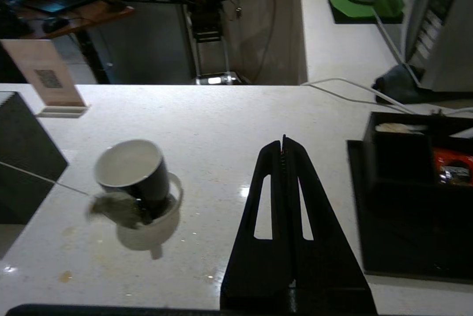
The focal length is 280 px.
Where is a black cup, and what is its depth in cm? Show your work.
Position in the image: (132, 174)
Edges: (101, 154), (169, 182)
Size in the image = sqrt((169 - 101)**2 + (182 - 154)**2) = 74 px
True size ~ 10.0 cm
Depth = focal length * true size / size in the image = 280 * 10.0 / 74 = 37.8 cm
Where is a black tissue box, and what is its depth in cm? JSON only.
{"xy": [11, 146], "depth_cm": 40.8}
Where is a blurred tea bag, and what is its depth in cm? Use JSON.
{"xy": [114, 207], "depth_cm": 38.0}
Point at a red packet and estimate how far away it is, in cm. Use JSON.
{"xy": [456, 165], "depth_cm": 39.6}
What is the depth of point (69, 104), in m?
0.646
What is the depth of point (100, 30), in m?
1.611
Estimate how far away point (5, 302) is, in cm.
35.6
